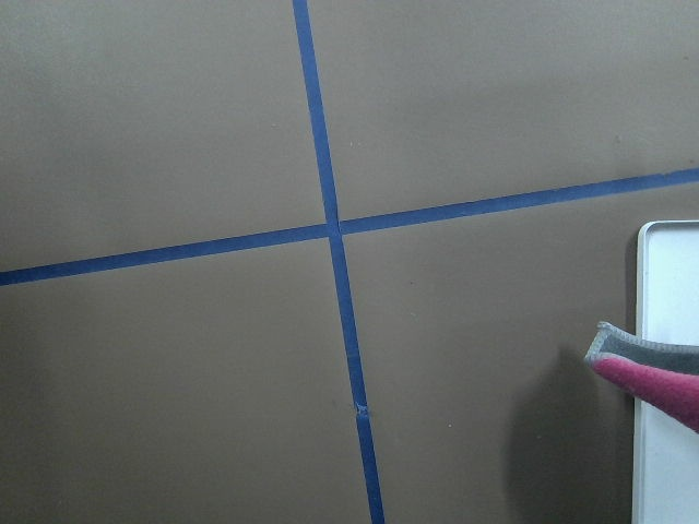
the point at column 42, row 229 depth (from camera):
36.7 centimeters
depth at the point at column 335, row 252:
36.3 centimeters
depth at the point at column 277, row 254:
36.4 centimeters
